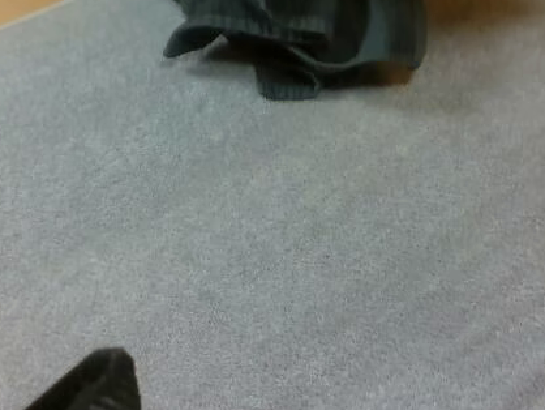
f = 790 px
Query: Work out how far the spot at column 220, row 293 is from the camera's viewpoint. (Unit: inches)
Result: 19.7in.
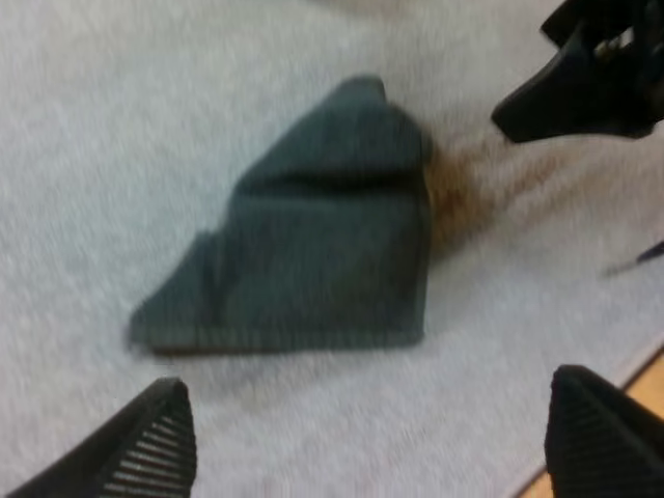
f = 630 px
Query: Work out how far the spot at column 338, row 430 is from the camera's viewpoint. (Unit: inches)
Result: 15.4in.
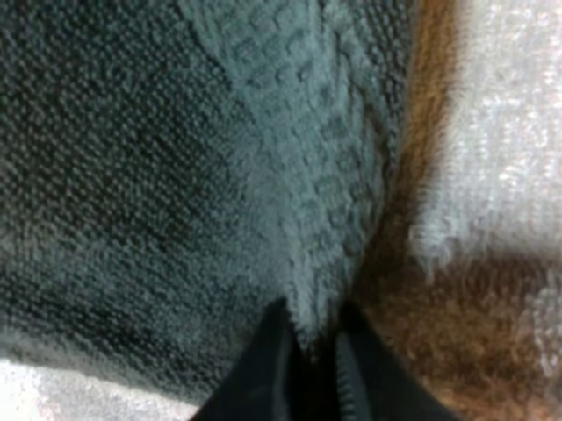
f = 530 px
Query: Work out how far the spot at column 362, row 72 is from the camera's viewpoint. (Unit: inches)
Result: 4.3in.
